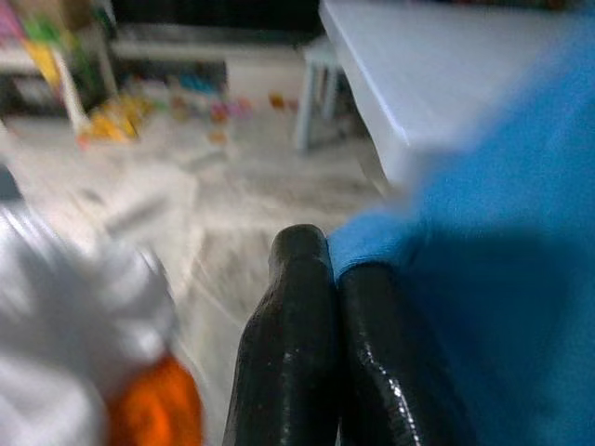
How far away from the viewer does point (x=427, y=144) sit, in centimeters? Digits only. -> 30.0
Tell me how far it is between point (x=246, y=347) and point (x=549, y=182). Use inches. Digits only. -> 3.1
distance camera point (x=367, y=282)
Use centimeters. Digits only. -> 6.8
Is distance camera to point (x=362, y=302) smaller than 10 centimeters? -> Yep
